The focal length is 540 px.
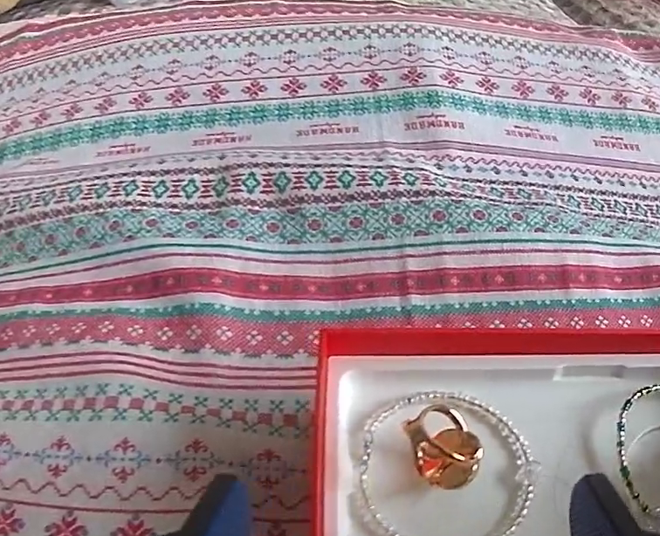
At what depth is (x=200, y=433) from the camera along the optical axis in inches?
8.14

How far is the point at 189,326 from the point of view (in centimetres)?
24.6

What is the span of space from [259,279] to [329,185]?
7.0 cm

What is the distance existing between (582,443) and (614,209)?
197 mm

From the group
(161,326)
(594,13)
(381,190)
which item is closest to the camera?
(161,326)

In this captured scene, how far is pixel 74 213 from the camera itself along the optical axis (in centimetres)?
28.3

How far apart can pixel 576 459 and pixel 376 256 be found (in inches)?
5.71

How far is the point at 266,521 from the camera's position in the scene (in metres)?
0.191

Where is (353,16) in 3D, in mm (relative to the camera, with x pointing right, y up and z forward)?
(13, 211, 415)

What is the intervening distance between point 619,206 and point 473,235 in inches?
4.84

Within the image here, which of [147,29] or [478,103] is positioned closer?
[478,103]

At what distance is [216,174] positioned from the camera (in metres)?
0.310

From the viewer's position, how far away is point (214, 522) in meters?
0.094

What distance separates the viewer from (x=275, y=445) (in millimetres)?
213

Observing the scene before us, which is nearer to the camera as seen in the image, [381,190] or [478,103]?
[381,190]

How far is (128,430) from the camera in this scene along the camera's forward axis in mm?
203

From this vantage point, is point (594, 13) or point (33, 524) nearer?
point (33, 524)

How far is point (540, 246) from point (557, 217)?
27mm

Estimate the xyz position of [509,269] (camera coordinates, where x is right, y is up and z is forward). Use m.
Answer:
(0.093, 0.001, 0.270)

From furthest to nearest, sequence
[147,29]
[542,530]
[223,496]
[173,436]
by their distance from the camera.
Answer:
[147,29]
[173,436]
[542,530]
[223,496]

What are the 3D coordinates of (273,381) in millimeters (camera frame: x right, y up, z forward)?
(-26, -50, 237)

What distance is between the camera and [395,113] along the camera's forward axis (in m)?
0.361

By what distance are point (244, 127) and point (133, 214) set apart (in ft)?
0.381
